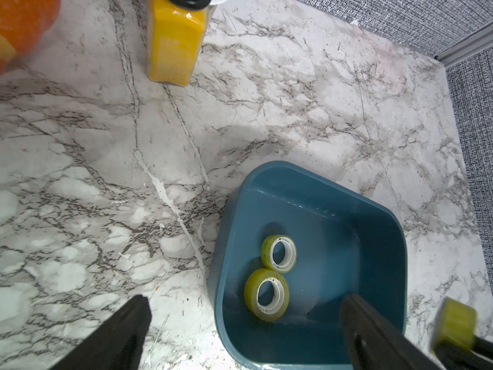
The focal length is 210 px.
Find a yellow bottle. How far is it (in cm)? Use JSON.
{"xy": [177, 11], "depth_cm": 14.7}
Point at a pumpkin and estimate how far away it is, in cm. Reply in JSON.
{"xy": [18, 17], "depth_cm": 11.7}
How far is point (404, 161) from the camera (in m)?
0.409
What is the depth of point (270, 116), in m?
0.280
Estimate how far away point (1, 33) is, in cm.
11.6
